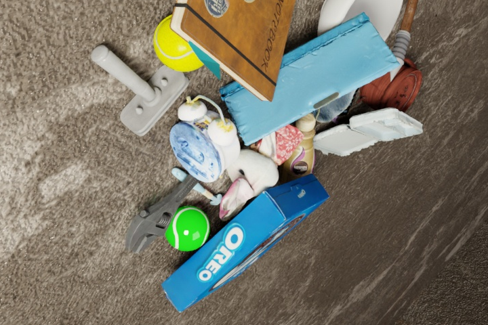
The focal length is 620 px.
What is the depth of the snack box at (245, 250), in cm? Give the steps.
Opposite edges: (172, 304), (315, 177)
Actual size ≈ 30.6 cm
Size in the image = √((315 - 172)² + (304 - 177)²) = 191 px
Depth = focal length · actual size / size in the image = 620 · 30.6 / 191 = 99.3 cm
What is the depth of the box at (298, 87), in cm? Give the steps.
Opposite edges: (232, 118), (382, 38)
Actual size ≈ 23.2 cm
Size in the image = √((382 - 232)² + (118 - 38)²) = 170 px
Depth = focal length · actual size / size in the image = 620 · 23.2 / 170 = 84.6 cm
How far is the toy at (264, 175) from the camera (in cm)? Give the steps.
Opposite edges: (221, 197), (302, 136)
Actual size ≈ 15.3 cm
Size in the image = √((302 - 221)² + (197 - 136)²) = 101 px
Depth = focal length · actual size / size in the image = 620 · 15.3 / 101 = 93.9 cm
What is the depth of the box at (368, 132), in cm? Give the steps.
Opposite edges: (315, 149), (416, 120)
Actual size ≈ 20.0 cm
Size in the image = √((416 - 315)² + (149 - 120)²) = 105 px
Depth = focal length · actual size / size in the image = 620 · 20.0 / 105 = 118.1 cm
